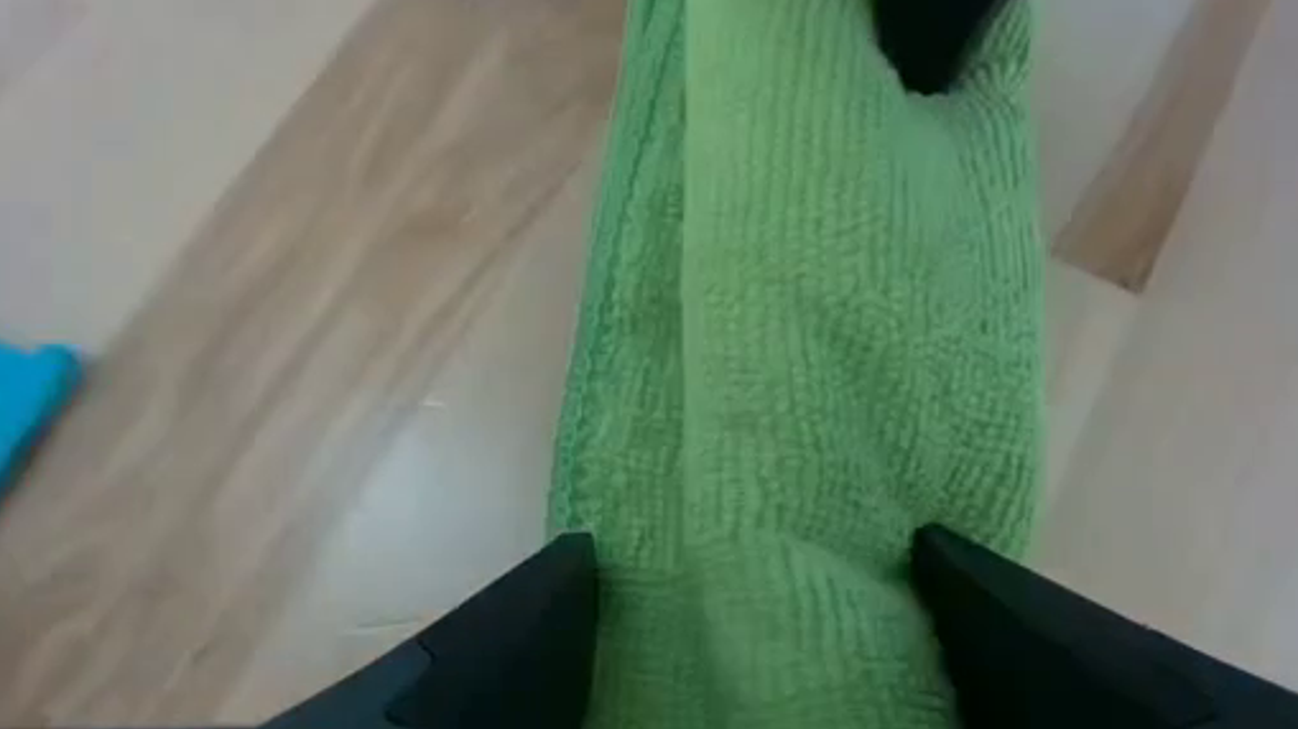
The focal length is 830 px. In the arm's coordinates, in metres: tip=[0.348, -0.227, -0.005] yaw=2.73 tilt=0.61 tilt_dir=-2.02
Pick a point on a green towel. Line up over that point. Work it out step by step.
Green towel: pixel (802, 416)
Going straight down, the gripper lands at: (746, 567)
Offset right in the picture ~ 0.006 m
Offset up in the picture ~ 0.017 m
Picture right, in the arm's axes = (cos(yaw), sin(yaw)) = (cos(2.73), sin(2.73)) = (-0.916, 0.400)
Picture up, in the arm's axes = (-sin(yaw), cos(yaw)) = (-0.400, -0.916)
Move = offset right * picture right + offset up * picture up = 0.006 * (-0.916, 0.400) + 0.017 * (-0.400, -0.916) = (-0.012, -0.013) m
New position = tip + move = (0.348, -0.227) + (-0.012, -0.013) = (0.336, -0.240) m
Length of the move = sqrt((-0.012)**2 + (-0.013)**2) = 0.018 m
Lined up already (within 0.02 m)? 0.018 < 0.02, so yes
